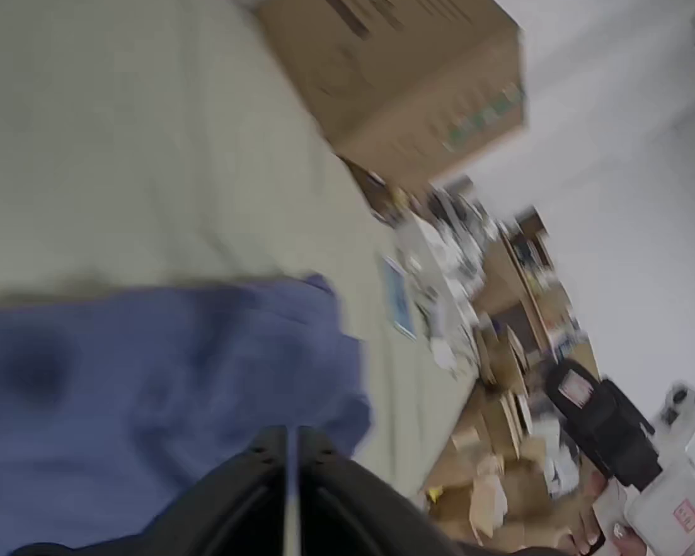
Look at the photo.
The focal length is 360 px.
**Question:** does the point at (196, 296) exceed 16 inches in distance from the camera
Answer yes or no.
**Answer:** no

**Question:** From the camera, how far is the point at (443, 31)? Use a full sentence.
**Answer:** The point at (443, 31) appears at a camera distance of 62.7 centimeters.

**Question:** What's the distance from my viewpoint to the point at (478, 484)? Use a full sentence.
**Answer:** The distance from the camera to the point at (478, 484) is 136.6 centimeters.

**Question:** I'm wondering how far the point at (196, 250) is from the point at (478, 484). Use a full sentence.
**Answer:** The distance separating the point at (478, 484) and the point at (196, 250) is roughly 160.9 centimeters.

